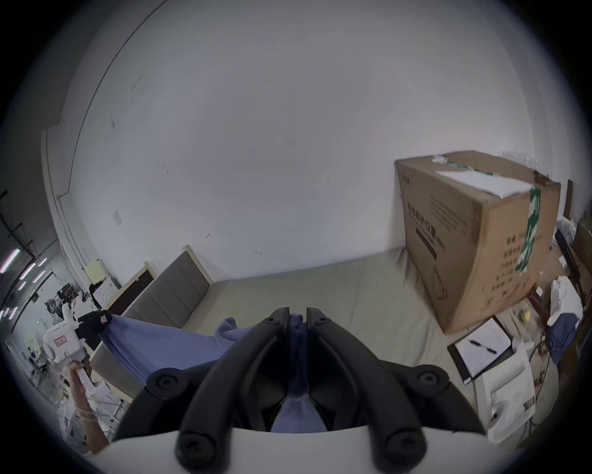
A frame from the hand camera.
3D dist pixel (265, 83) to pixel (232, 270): 1.229 m
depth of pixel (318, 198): 0.897 m
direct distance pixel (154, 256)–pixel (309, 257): 1.572 m
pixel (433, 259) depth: 0.537 m
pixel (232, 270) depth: 1.264 m
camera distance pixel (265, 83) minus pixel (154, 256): -0.779 m
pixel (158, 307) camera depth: 0.849 m
